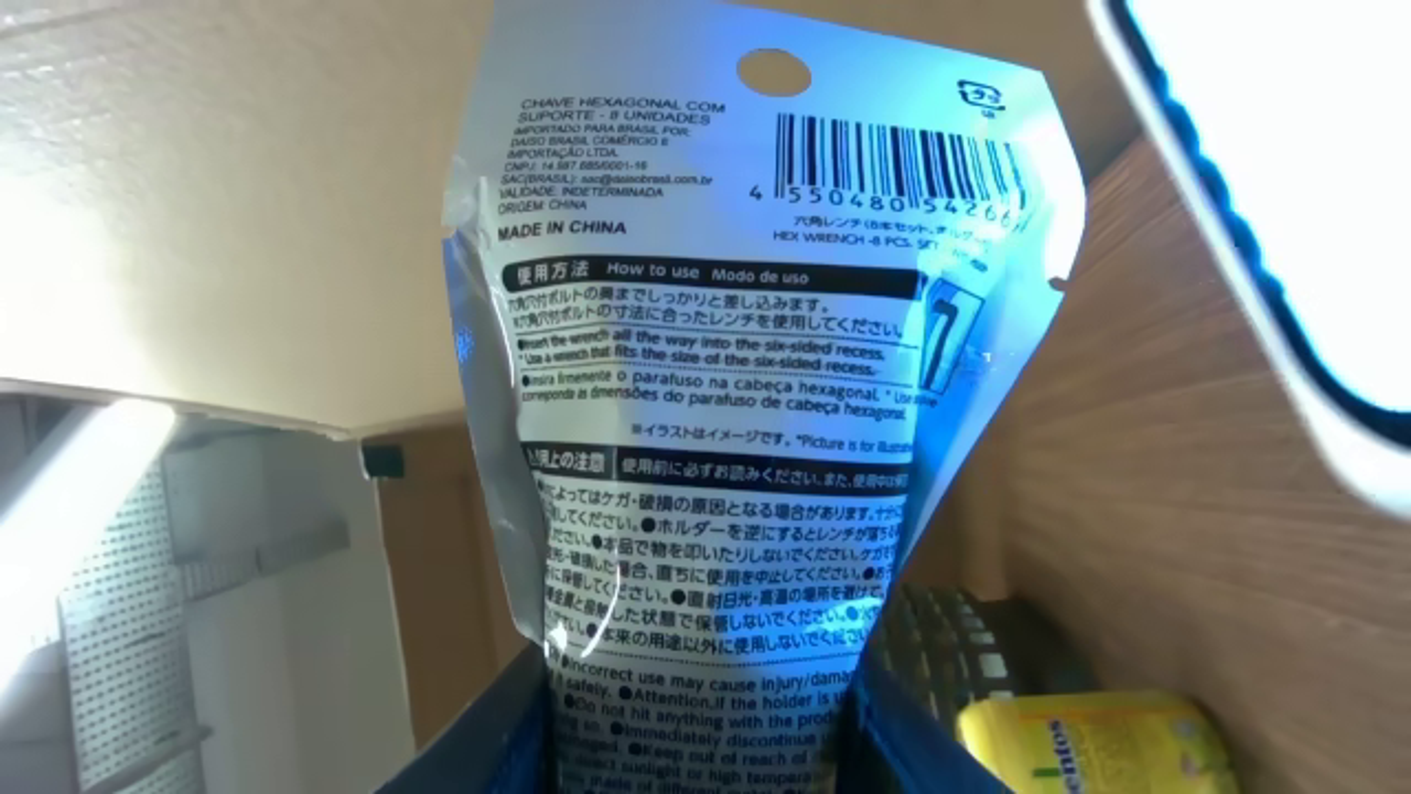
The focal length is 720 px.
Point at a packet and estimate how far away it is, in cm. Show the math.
Pixel: (752, 265)
Endpoints: (458, 357), (956, 462)
Size in pixels = √((956 - 458)² + (462 - 357)²) = 509 px
Actual size ≈ 5.9 cm
Distance = focal length · actual size / size in pixels = 720 · 5.9 / 509 = 8.3 cm
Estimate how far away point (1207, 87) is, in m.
0.092
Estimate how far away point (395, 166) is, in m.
0.290
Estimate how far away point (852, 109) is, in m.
0.084
